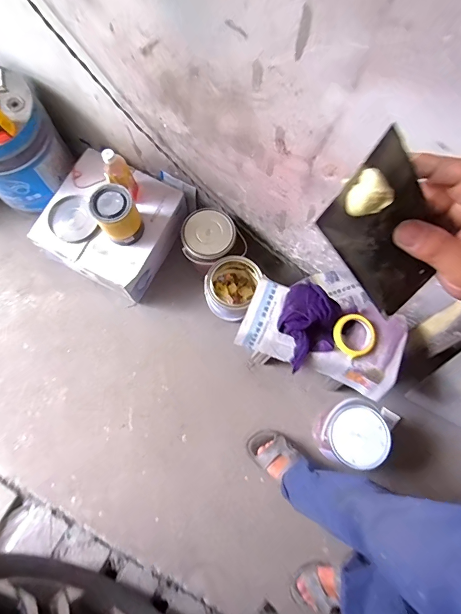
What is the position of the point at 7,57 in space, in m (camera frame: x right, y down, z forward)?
(-0.599, -0.670, 1.017)

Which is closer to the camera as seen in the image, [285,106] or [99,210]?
[285,106]

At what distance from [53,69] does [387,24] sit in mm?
848

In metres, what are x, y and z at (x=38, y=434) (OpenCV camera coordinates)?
(-0.563, 0.373, 1.106)

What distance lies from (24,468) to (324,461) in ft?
2.81

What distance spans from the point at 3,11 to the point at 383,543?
1.35 meters

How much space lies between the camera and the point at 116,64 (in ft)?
2.72

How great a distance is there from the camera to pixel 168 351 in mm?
1167

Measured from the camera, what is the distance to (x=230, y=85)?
2.314ft

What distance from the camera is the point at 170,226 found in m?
1.13

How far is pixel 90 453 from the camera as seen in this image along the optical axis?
3.569ft

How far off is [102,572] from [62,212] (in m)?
1.02

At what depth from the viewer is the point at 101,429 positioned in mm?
1109

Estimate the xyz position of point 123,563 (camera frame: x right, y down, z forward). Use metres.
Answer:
(-0.296, 0.711, 1.047)

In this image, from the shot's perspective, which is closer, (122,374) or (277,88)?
(277,88)

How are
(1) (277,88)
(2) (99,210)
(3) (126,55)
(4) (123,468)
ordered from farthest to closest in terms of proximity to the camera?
1. (4) (123,468)
2. (2) (99,210)
3. (3) (126,55)
4. (1) (277,88)

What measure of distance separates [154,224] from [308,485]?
31.70 inches

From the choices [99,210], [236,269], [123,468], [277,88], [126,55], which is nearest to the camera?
[277,88]

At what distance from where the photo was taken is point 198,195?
1.17 m

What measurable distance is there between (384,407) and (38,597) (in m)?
1.01

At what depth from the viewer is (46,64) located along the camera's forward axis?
97.1 centimetres

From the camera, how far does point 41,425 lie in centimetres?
111.4
